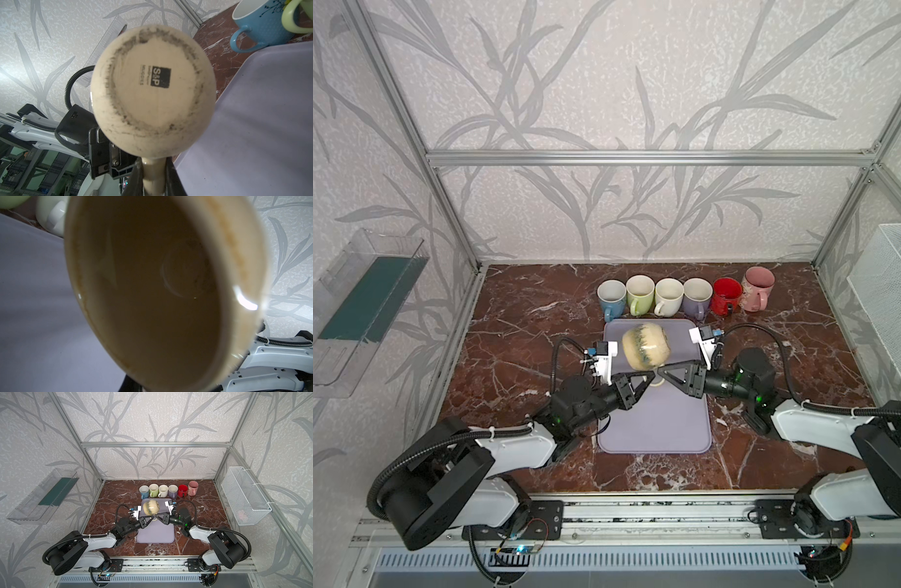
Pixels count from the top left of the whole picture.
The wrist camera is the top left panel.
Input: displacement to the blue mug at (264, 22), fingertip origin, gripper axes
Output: Right 8.1 inches, up 4.5 inches, forward 6.8 inches.
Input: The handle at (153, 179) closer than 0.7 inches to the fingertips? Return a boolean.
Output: False
